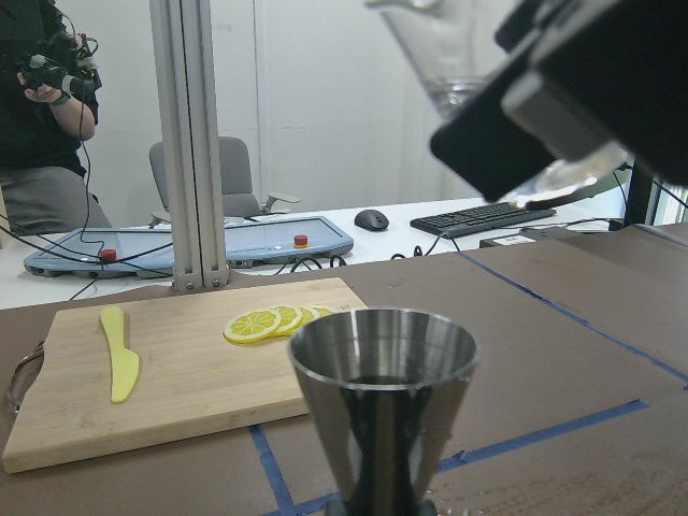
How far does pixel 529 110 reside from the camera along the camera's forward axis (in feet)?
0.362

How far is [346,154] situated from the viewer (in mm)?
2736

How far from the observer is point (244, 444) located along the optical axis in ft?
1.237

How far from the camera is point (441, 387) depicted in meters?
0.113

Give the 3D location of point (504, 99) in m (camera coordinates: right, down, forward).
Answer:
(0.037, -0.038, 0.117)

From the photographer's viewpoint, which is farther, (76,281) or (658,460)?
(76,281)

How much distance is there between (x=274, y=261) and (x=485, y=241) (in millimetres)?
421

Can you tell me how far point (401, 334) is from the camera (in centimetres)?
15.3

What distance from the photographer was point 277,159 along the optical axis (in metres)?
2.595

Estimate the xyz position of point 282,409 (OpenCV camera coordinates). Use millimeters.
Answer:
(-50, 119, 403)

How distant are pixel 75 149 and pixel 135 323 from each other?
121.6 cm

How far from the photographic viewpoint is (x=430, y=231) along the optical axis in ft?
4.121

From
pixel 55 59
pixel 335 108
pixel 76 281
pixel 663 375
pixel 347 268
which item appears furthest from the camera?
pixel 335 108

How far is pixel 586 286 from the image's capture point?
2.252 ft

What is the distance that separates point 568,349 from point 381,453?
462mm

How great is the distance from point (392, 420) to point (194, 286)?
1.803 feet

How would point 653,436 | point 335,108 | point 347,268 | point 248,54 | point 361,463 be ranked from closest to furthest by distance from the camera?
point 361,463 → point 653,436 → point 347,268 → point 248,54 → point 335,108

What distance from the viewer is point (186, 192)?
23.24 inches

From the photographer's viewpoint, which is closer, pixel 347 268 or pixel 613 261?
pixel 347 268

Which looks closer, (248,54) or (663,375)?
(663,375)

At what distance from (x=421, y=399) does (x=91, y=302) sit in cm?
58.4

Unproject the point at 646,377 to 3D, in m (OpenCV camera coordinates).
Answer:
(0.287, 0.111, 0.474)

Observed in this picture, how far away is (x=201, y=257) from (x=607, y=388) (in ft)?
1.529
